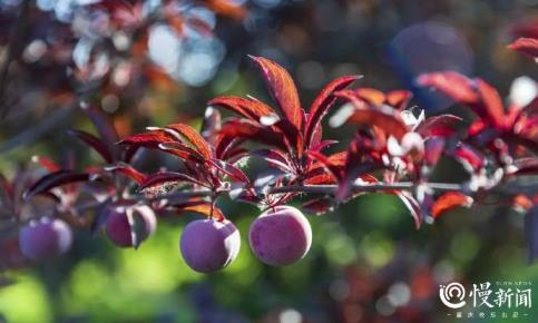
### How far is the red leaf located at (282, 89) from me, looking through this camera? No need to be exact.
519 mm

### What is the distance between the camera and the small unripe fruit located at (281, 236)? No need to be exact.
555 mm

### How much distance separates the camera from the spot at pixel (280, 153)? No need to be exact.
534 mm

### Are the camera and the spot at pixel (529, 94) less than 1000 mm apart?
yes

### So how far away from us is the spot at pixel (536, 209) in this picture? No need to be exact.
493 mm

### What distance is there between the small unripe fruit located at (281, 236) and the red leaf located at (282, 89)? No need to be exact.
72 mm

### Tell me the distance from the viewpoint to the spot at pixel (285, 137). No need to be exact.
516 mm

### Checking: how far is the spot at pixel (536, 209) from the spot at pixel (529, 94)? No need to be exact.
48 mm

